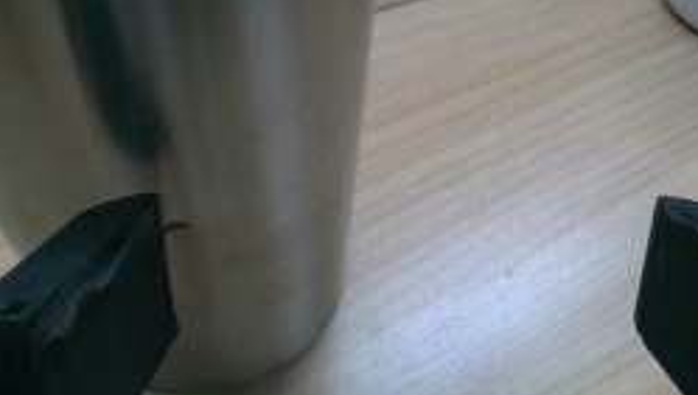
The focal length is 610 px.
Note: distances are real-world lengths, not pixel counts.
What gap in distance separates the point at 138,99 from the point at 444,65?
19.5 cm

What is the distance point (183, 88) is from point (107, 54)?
1.1 centimetres

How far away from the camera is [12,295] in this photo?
6.8cm

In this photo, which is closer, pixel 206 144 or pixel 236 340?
pixel 206 144

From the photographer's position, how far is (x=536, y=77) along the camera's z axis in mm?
265

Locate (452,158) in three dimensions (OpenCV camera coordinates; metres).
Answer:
(0.040, -0.015, 0.232)

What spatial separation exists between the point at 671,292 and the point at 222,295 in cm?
8.8

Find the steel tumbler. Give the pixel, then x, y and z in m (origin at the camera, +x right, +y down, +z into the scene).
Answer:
(152, 113), at (-0.029, -0.012, 0.092)

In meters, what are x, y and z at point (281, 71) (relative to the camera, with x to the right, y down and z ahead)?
(-0.010, -0.019, 0.096)

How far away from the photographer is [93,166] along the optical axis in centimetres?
9.2

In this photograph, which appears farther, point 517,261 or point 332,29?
point 517,261

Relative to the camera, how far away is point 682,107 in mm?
258

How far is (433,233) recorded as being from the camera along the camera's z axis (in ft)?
0.69

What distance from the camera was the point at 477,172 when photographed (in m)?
0.23

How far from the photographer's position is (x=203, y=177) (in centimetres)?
10.2

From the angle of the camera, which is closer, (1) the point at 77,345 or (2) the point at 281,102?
(1) the point at 77,345

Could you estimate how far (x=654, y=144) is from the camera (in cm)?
24.4

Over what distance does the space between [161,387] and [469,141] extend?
14.3 centimetres
